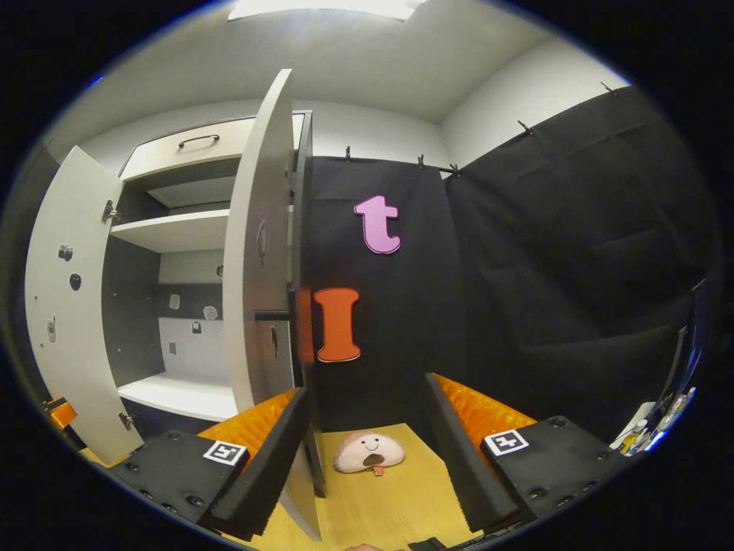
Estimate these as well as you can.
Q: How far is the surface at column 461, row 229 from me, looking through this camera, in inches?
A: 43.0 inches, roughly.
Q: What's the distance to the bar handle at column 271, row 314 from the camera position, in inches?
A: The camera is 7.1 inches from the bar handle at column 271, row 314.
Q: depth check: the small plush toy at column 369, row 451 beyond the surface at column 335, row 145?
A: no
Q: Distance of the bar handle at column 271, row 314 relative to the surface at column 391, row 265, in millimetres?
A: That's roughly 844 millimetres.
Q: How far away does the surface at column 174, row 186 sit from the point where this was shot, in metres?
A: Around 0.489 metres.
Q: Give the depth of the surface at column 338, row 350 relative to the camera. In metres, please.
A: Looks like 0.911 metres.
